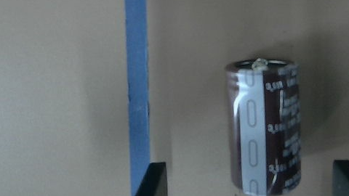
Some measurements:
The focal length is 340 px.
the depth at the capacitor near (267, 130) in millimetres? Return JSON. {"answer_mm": 128}
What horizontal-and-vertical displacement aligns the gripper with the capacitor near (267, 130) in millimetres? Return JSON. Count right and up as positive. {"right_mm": 5, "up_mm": 32}
